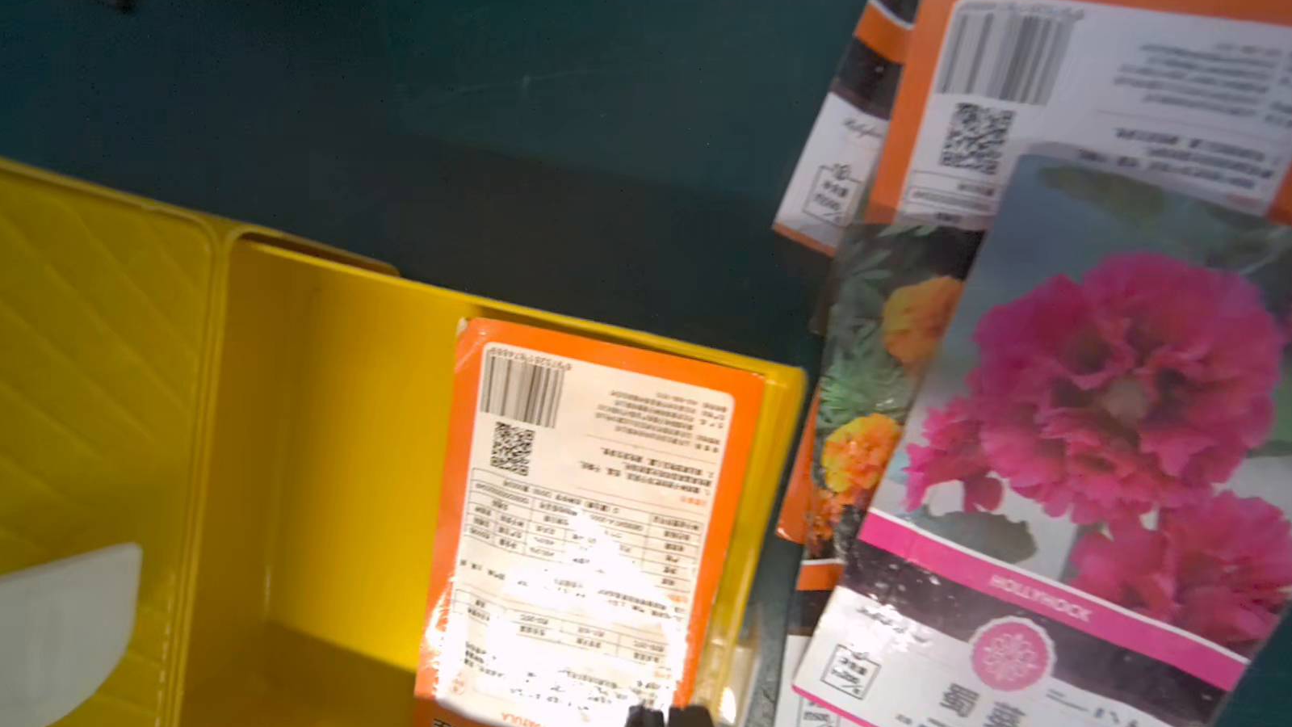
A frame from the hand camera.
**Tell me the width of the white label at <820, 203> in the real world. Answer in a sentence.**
The real-world width of the white label at <820, 203> is close to 2.3 cm.

